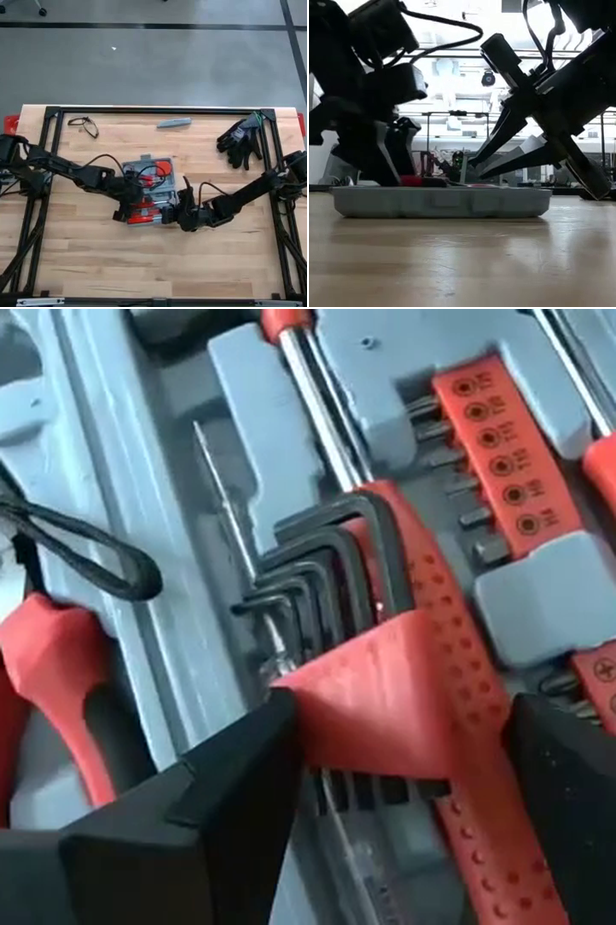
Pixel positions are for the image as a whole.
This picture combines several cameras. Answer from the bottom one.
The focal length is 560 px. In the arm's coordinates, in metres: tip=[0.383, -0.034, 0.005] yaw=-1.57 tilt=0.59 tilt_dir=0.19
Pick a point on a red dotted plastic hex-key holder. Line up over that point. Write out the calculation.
Red dotted plastic hex-key holder: at (400, 695)
Where the gripper would land: (414, 719)
Gap right in the image: about -0.001 m
Gap up in the image: about 0.003 m
Image right, in the arm's axes = (cos(yaw), sin(yaw)) = (cos(-1.57), sin(-1.57)) = (0.001, -1.000)
Image up, in the arm's axes = (-sin(yaw), cos(yaw)) = (1.000, 0.001)
Move = gap right * image right + gap up * image up = -0.001 * (0.001, -1.000) + 0.003 * (1.000, 0.001) = (0.003, 0.001) m
Goal = tip + move = (0.383, -0.034) + (0.003, 0.001) = (0.386, -0.033) m
Distance to move = sqrt(0.003^2 + 0.001^2) = 0.003 m
Lined up already (within 0.02 m)? 0.003 < 0.02, so yes
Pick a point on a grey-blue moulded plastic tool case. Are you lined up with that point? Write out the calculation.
Grey-blue moulded plastic tool case: at (179, 588)
Where the gripper would land: (414, 719)
Gap right in the image: about -0.050 m
Gap up in the image: about 0.028 m
Image right, in the arm's axes = (cos(yaw), sin(yaw)) = (cos(-1.57), sin(-1.57)) = (0.001, -1.000)
Image up, in the arm's axes = (-sin(yaw), cos(yaw)) = (1.000, 0.001)
Move = gap right * image right + gap up * image up = -0.050 * (0.001, -1.000) + 0.028 * (1.000, 0.001) = (0.028, 0.050) m
Goal = tip + move = (0.383, -0.034) + (0.028, 0.050) = (0.411, 0.016) m
Distance to move = sqrt(0.028^2 + 0.050^2) = 0.057 m
Lined up (within 0.02 m)? 0.057 >= 0.02, so no
